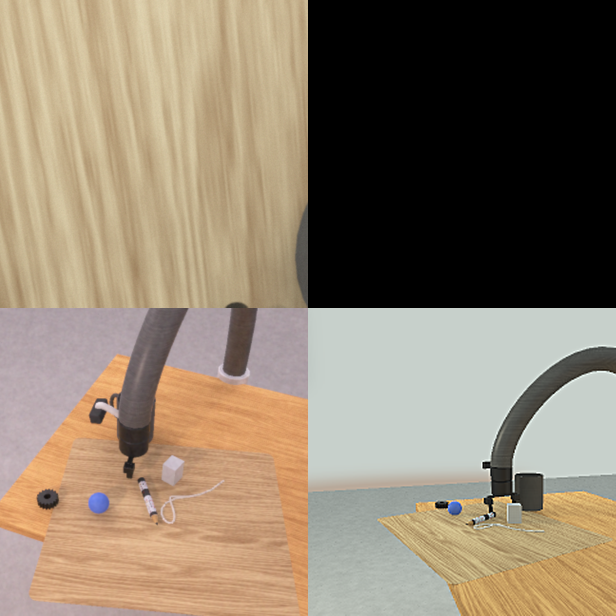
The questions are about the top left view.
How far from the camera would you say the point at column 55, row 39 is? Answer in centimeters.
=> 12.1 centimeters.
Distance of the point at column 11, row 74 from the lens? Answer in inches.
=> 4.8 inches.
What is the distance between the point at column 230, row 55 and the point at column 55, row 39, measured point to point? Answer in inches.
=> 2.1 inches.
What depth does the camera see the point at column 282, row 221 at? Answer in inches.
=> 5.4 inches.
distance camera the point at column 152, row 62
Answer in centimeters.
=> 12.4 centimeters.
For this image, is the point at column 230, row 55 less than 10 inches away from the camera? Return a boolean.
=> True
